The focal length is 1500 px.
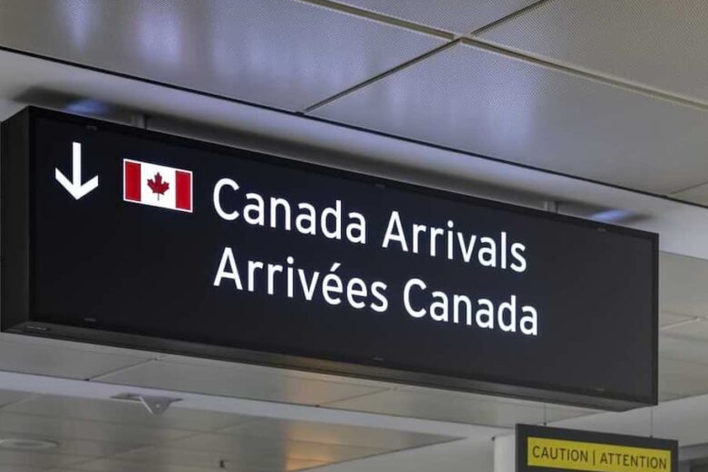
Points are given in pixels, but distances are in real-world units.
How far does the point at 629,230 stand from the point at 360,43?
1.11 metres

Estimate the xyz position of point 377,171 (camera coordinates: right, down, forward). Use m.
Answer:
(0.07, -0.18, 4.29)

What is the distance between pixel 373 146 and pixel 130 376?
346cm

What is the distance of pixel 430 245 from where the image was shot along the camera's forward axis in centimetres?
373

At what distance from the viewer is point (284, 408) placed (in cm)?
820

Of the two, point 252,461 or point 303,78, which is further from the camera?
point 252,461

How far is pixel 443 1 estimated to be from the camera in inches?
126

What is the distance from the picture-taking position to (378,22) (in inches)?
131

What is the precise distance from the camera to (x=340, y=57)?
3520mm

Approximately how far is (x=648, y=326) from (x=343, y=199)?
1.00 meters

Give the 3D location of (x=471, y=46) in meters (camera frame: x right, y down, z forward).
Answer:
(0.27, -0.43, 3.44)

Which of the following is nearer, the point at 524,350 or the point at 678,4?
the point at 678,4

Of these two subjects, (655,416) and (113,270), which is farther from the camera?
(655,416)

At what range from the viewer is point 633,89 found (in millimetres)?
3674

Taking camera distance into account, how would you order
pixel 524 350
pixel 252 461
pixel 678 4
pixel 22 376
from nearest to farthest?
pixel 678 4 < pixel 524 350 < pixel 22 376 < pixel 252 461

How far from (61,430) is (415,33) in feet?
19.9

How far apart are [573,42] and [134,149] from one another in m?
1.02

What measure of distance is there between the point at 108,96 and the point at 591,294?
136cm

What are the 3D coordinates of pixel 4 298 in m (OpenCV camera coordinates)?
(-0.76, 0.14, 3.25)

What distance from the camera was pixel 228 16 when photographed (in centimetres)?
330

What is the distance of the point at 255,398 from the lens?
7.91m

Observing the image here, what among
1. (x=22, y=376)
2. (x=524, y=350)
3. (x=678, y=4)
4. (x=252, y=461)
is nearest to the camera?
(x=678, y=4)

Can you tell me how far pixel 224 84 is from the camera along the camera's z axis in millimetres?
3659
